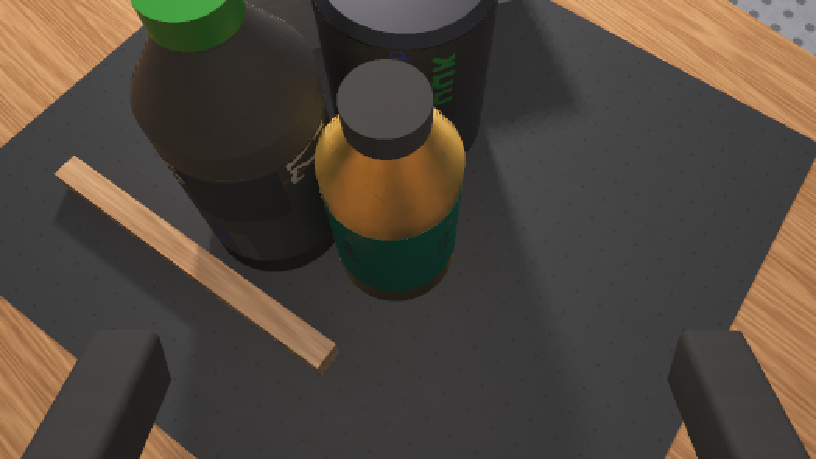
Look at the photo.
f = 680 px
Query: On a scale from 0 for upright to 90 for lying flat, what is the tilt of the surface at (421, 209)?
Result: 28°
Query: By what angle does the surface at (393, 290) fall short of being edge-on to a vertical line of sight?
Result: 0°
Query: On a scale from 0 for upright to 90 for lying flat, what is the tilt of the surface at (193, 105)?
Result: 31°
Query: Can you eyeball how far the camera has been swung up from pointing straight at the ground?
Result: 23°
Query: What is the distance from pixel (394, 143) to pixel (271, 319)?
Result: 12.4 centimeters
